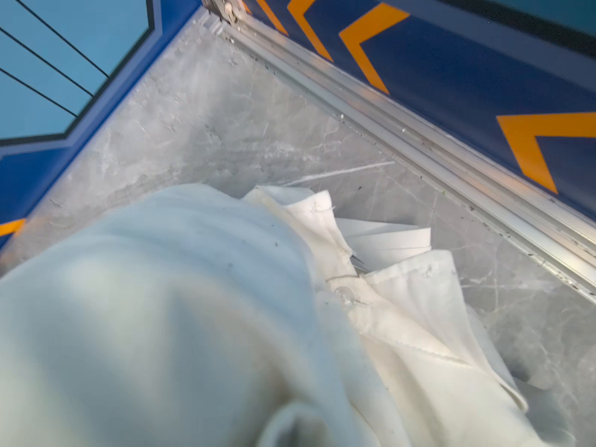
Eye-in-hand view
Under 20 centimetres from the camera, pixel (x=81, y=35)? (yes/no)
No
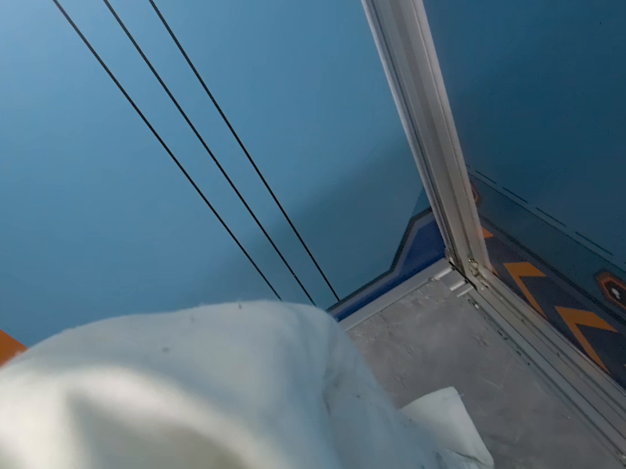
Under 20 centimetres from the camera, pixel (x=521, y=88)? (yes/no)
No
